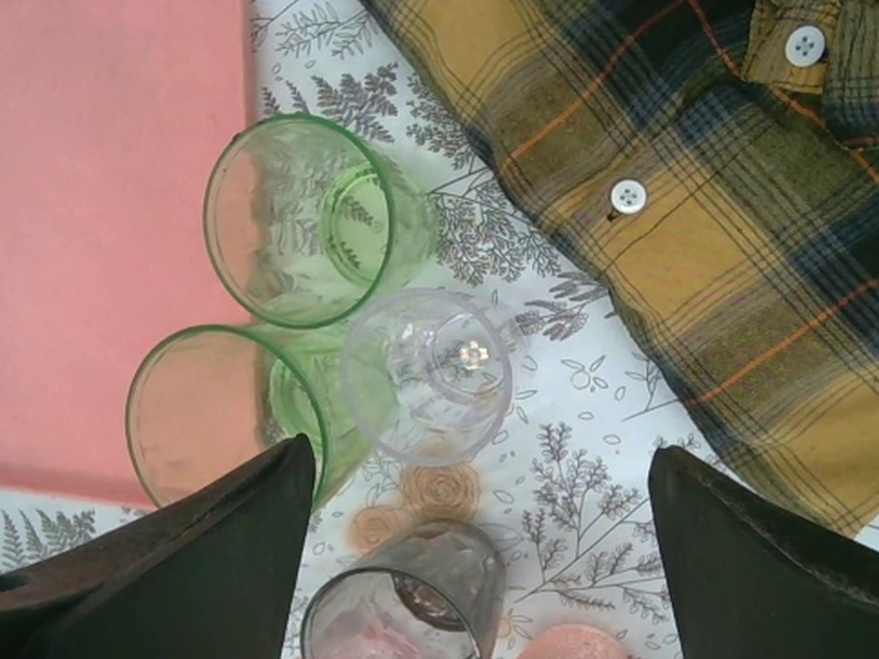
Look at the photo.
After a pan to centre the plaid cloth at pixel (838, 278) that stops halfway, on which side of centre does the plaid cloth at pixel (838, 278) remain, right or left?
right
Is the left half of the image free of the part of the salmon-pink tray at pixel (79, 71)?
no
